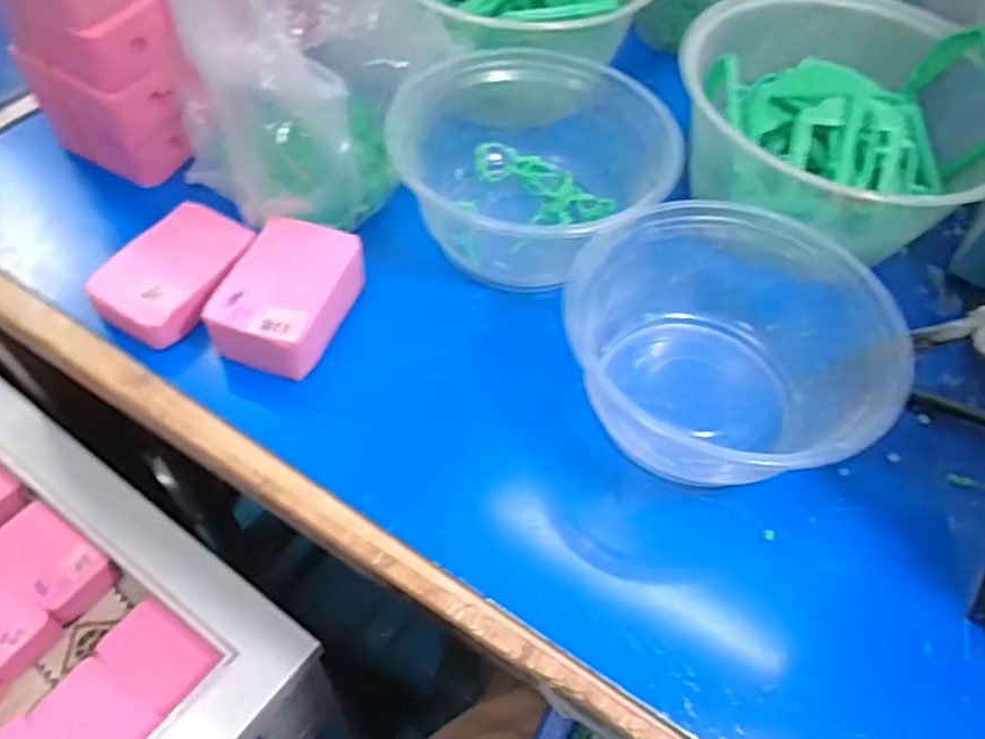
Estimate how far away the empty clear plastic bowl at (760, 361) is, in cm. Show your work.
Edges: (568, 342), (911, 342)
Actual size ≈ 15.1 cm
Size in the image = 911 − 568 = 343 px
Focal length ≈ 730 px
Distance from the camera = focal length × actual size ÷ size in the image = 730 × 15.1 ÷ 343 = 32.1 cm
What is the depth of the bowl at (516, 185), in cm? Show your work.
Edges: (388, 155), (683, 155)
Actual size ≈ 14.9 cm
Size in the image = 683 − 388 = 295 px
Distance from the camera = focal length × actual size ÷ size in the image = 730 × 14.9 ÷ 295 = 36.9 cm
